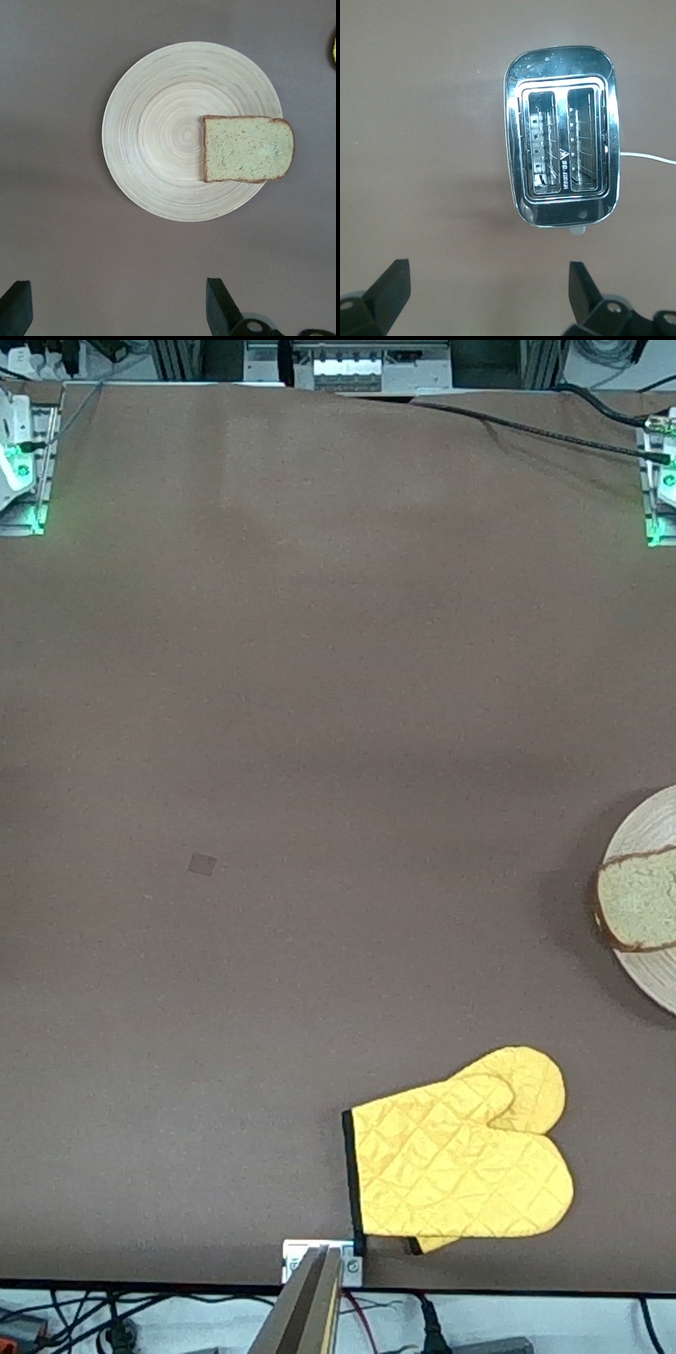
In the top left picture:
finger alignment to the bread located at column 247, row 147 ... 19 cm to the right, then 8 cm up
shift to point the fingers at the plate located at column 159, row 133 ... 5 cm to the right, then 10 cm up
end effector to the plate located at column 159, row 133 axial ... 37 cm
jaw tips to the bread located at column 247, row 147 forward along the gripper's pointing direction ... 33 cm
